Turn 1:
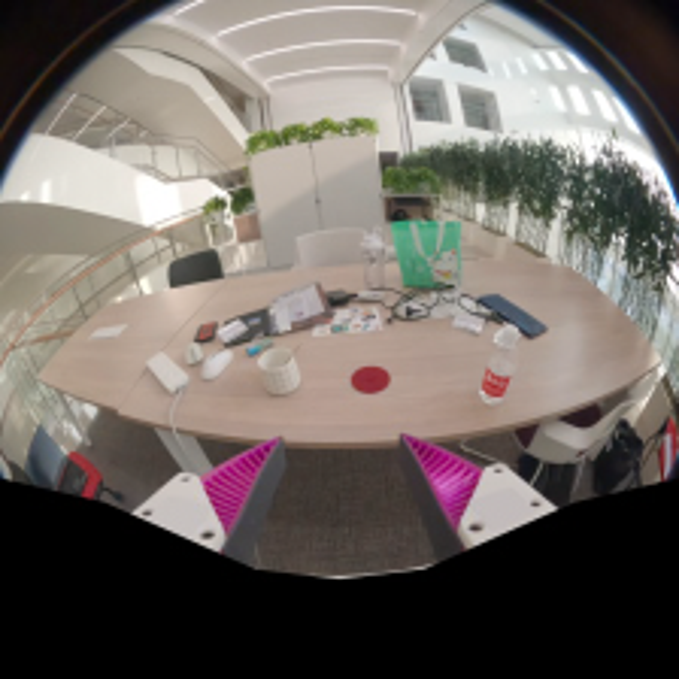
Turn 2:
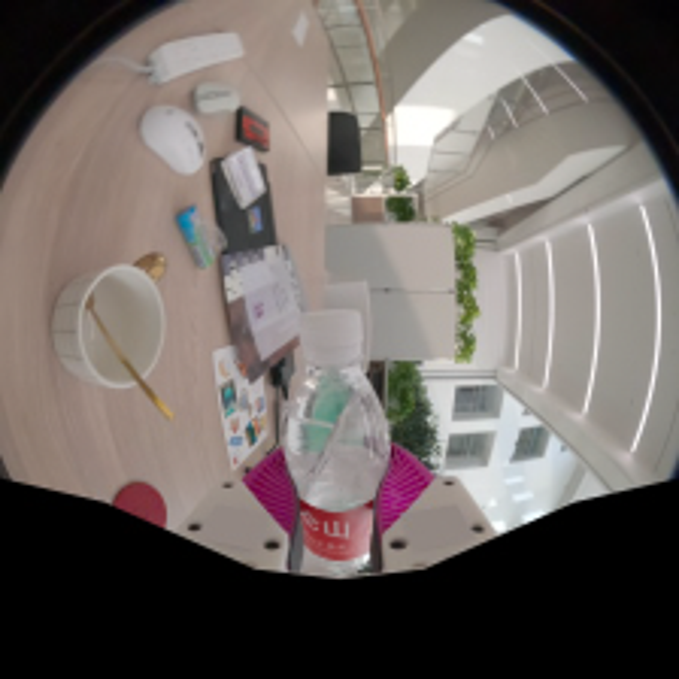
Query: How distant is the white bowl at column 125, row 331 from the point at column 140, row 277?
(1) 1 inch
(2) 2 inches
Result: (2) 2 inches
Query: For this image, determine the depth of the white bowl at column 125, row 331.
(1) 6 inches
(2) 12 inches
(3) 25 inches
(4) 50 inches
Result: (1) 6 inches
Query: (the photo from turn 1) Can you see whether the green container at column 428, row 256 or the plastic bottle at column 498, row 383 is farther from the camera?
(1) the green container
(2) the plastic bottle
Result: (1) the green container
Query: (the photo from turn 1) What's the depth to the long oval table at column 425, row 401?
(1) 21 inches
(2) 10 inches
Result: (1) 21 inches
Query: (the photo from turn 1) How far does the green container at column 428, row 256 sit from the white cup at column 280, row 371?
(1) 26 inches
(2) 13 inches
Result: (1) 26 inches
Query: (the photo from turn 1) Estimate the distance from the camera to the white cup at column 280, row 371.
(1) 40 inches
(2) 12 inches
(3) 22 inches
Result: (3) 22 inches
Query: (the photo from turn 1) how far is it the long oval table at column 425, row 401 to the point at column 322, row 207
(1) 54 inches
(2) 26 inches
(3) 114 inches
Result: (3) 114 inches
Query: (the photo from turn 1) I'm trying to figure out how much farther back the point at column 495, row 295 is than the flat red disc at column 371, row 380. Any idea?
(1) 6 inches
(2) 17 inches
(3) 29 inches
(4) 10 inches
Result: (4) 10 inches
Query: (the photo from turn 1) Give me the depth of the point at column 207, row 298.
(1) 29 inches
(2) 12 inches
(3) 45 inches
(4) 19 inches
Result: (3) 45 inches
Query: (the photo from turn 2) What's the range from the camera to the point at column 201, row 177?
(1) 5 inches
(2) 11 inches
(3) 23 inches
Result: (2) 11 inches
